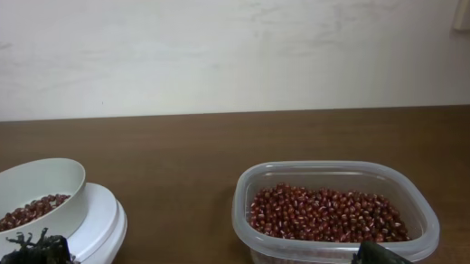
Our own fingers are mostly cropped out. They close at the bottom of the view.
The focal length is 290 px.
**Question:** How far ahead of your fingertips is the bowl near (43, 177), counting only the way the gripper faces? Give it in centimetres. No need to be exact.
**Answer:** Around 22 centimetres.

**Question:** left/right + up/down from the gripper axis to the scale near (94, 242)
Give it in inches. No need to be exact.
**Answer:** Left 5 inches, then down 5 inches.

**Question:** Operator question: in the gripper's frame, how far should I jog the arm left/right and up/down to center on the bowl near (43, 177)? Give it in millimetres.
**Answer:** Left 203 millimetres, then down 105 millimetres.

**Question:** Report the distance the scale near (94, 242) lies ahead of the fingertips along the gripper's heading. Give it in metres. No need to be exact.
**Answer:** Around 0.15 metres.

